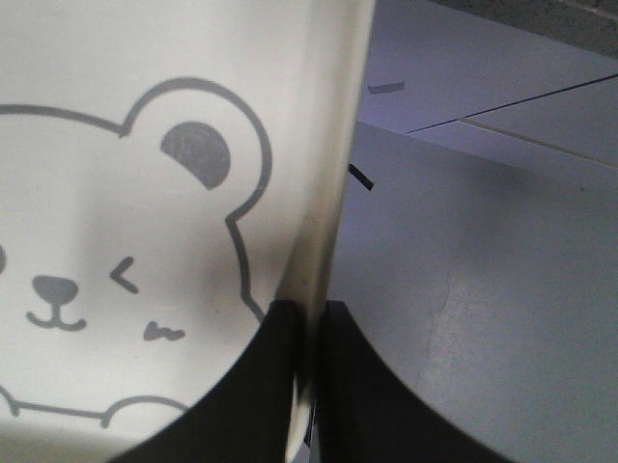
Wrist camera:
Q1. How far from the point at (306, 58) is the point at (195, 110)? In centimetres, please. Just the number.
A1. 3

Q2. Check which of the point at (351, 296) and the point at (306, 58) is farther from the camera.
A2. point at (351, 296)

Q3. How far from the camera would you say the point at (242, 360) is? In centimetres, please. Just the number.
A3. 9

